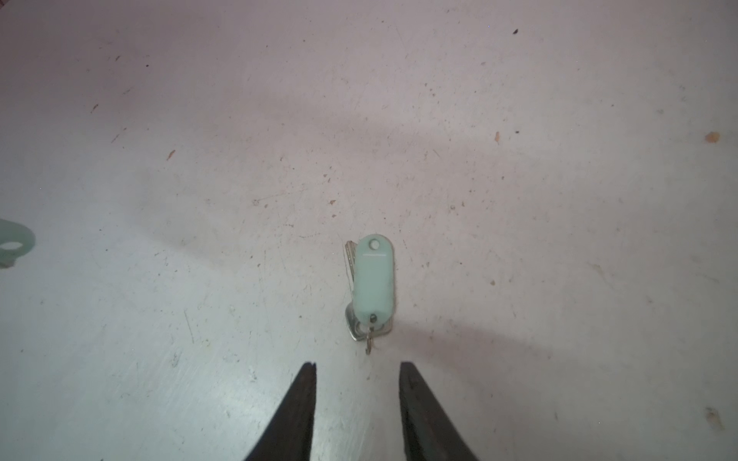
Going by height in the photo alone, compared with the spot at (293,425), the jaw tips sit higher.
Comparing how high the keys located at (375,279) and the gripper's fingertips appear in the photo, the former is higher.
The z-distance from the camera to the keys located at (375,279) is 5.7 inches.
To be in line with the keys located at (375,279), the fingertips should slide 0.5 inches to the right.
